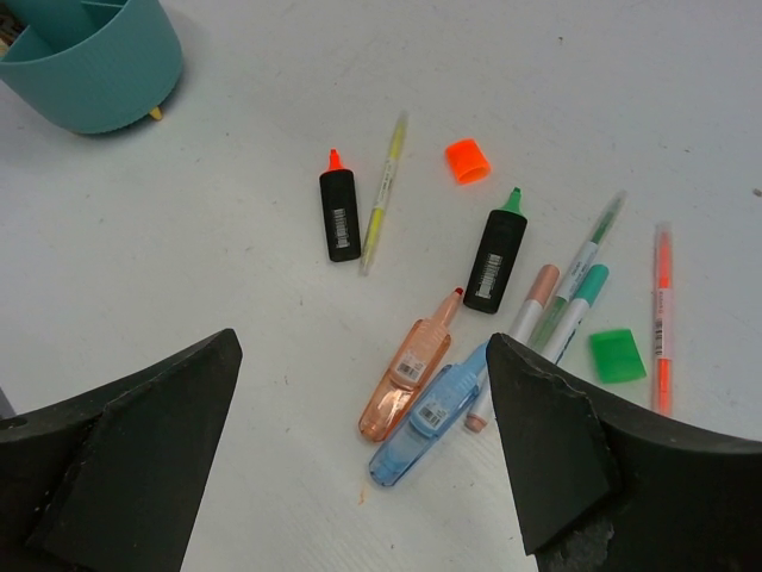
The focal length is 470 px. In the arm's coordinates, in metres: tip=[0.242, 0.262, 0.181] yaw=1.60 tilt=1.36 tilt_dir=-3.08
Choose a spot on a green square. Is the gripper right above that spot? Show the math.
Green square: at (617, 360)
Spot straight below the gripper: (405, 432)
Gap right in the picture ≈ 0.131 m
Gap up in the picture ≈ 0.040 m
Picture right, in the arm's axes = (cos(yaw), sin(yaw)) = (cos(1.60), sin(1.60)) = (-0.029, 1.000)
Picture up, in the arm's axes = (-sin(yaw), cos(yaw)) = (-1.000, -0.029)
Move = gap right × picture right + gap up × picture up = 0.131 × (-0.029, 1.000) + 0.040 × (-1.000, -0.029) = (-0.044, 0.130) m
New position = tip + move = (0.242, 0.262) + (-0.044, 0.130) = (0.198, 0.392) m
Distance to move = √((-0.044)² + 0.130²) = 0.137 m
Lined up (within 0.02 m)? 0.137 ≥ 0.02, so no
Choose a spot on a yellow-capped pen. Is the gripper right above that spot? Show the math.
Yellow-capped pen: at (398, 140)
Spot straight below the gripper: (405, 432)
Gap right in the picture ≈ -0.001 m
Gap up in the picture ≈ 0.234 m
Picture right, in the arm's axes = (cos(yaw), sin(yaw)) = (cos(1.60), sin(1.60)) = (-0.029, 1.000)
Picture up, in the arm's axes = (-sin(yaw), cos(yaw)) = (-1.000, -0.029)
Move = gap right × picture right + gap up × picture up = -0.001 × (-0.029, 1.000) + 0.234 × (-1.000, -0.029) = (-0.234, -0.008) m
New position = tip + move = (0.242, 0.262) + (-0.234, -0.008) = (0.008, 0.254) m
Distance to move = √((-0.234)² + (-0.008)²) = 0.234 m
Lined up (within 0.02 m)? 0.234 ≥ 0.02, so no
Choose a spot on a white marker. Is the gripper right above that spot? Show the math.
White marker: at (541, 291)
Spot straight below the gripper: (405, 432)
Gap right in the picture ≈ 0.093 m
Gap up in the picture ≈ 0.089 m
Picture right, in the arm's axes = (cos(yaw), sin(yaw)) = (cos(1.60), sin(1.60)) = (-0.029, 1.000)
Picture up, in the arm's axes = (-sin(yaw), cos(yaw)) = (-1.000, -0.029)
Move = gap right × picture right + gap up × picture up = 0.093 × (-0.029, 1.000) + 0.089 × (-1.000, -0.029) = (-0.092, 0.090) m
New position = tip + move = (0.242, 0.262) + (-0.092, 0.090) = (0.150, 0.352) m
Distance to move = √((-0.092)² + 0.090²) = 0.129 m
Lined up (within 0.02 m)? 0.129 ≥ 0.02, so no
